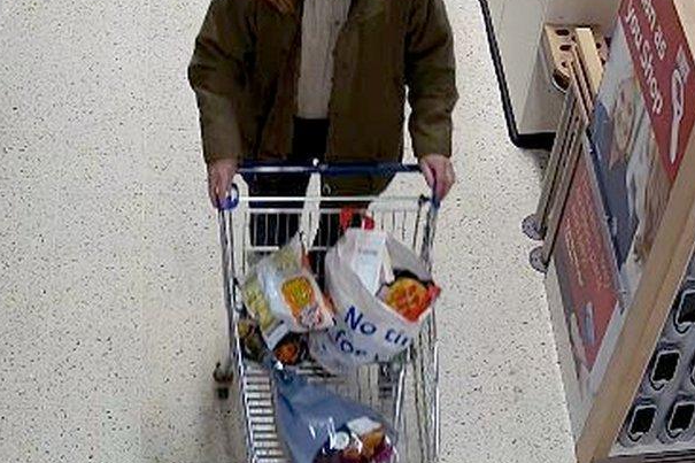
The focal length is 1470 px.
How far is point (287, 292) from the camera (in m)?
3.56
